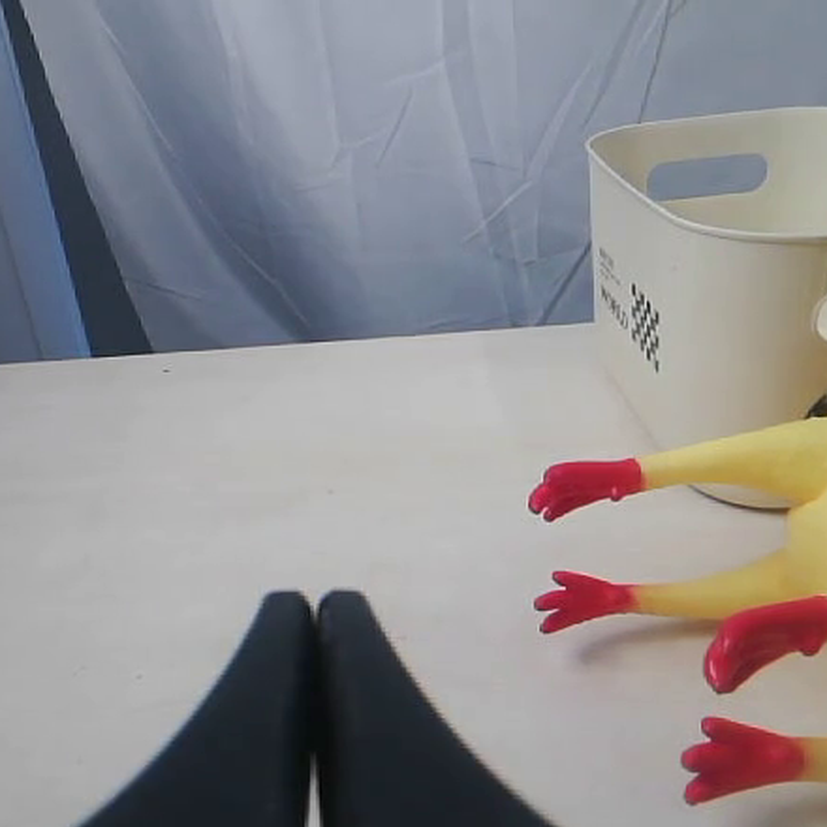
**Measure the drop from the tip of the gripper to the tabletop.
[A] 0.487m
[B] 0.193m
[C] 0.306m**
B

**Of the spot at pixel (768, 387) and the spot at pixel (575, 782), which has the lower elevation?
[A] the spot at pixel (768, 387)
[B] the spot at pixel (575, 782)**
B

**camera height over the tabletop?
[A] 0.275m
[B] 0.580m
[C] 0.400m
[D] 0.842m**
A

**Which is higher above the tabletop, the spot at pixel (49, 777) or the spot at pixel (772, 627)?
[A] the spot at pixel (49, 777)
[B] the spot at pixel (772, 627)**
B

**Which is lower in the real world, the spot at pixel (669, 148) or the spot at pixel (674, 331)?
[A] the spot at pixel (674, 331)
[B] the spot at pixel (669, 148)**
A

